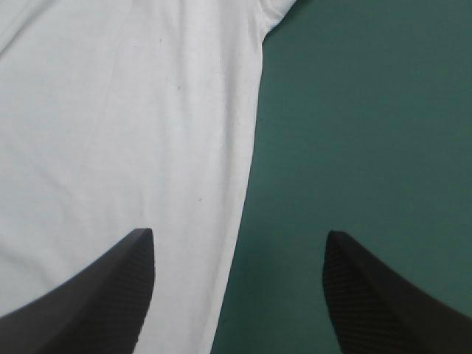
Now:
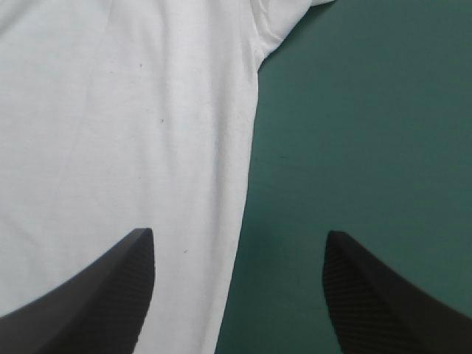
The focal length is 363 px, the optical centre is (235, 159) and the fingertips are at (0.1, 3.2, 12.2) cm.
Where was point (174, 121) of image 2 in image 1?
[189, 88]
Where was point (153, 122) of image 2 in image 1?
[171, 89]
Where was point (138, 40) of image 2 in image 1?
[158, 19]
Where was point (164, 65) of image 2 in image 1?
[181, 39]
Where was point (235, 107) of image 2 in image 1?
[242, 73]
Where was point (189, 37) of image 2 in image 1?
[202, 14]
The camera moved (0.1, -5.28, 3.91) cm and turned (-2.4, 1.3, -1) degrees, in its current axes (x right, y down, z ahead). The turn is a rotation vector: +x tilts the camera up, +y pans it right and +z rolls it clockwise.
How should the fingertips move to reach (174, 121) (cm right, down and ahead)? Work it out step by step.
Same point in image 1: (189, 88)
Lens distortion: small
Without the rotation = (189, 88) rotated by (2.4, -1.3, 1) degrees = (182, 71)
Shift in y = 71 - 121 = -50 px
Pixels from centre = 71 - 159 = -88 px
Depth = (focal length × move down - pixels from centre × move ahead) / shift = (363 × (-5.28) - (-88) × 3.91) / (-50) = (-1916.64 - (-344.08)) / (-50) = -1572.56 / (-50) = 31.5 cm
Right of the camera = (x - centre x) × depth / focal length = (174 - 235) × 31.5 / 363 = -5.3 cm
Down from the camera = (y - centre y) × depth / focal length = (121 - 159) × 31.5 / 363 = -3.3 cm
From the fingertips = (right, down, depth) - fingertips = (-5.3, -3.3, 31.5) - (0.1, 3.2, 12.2) = (-5.4, -6.5, 19.3) cm
Between the fingers? no
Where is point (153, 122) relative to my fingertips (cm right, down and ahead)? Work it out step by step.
Same point in image 1: (171, 89)
Lens distortion: small
Without the rotation = (171, 89) rotated by (2.4, -1.3, 1) degrees = (163, 72)
Shift in y = 72 - 122 = -50 px
Pixels from centre = 72 - 159 = -87 px
Depth = (focal length × move down - pixels from centre × move ahead) / shift = (363 × (-5.28) - (-87) × 3.91) / (-50) = (-1916.64 - (-340.17)) / (-50) = -1576.47 / (-50) = 31.5 cm
Right of the camera = (x - centre x) × depth / focal length = (153 - 235) × 31.5 / 363 = -7.1 cm
Down from the camera = (y - centre y) × depth / focal length = (122 - 159) × 31.5 / 363 = -3.2 cm
From the fingertips = (right, down, depth) - fingertips = (-7.1, -3.2, 31.5) - (0.1, 3.2, 12.2) = (-7.2, -6.4, 19.3) cm
Between the fingers? no
